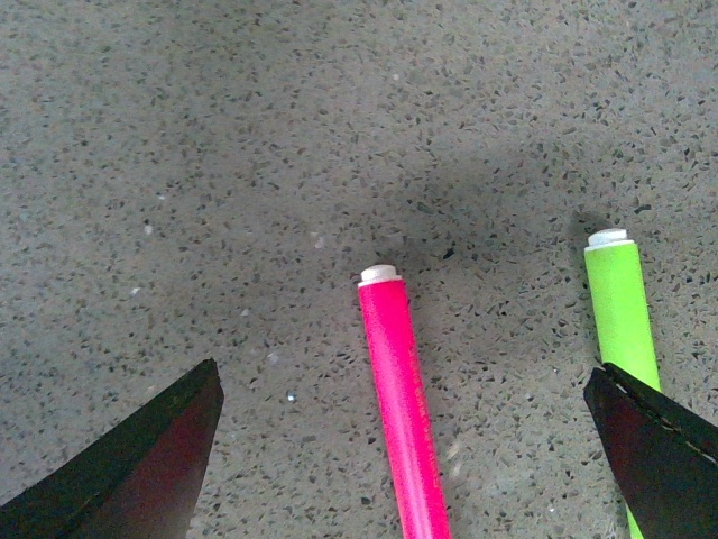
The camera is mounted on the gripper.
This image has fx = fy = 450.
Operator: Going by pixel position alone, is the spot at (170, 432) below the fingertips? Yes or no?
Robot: yes
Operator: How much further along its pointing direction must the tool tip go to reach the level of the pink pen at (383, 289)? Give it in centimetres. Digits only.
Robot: 5.4
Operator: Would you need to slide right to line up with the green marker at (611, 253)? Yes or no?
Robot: yes
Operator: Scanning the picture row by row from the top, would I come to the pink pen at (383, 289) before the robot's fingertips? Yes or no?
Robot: yes
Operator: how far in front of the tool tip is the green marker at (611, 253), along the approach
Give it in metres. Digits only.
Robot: 0.051
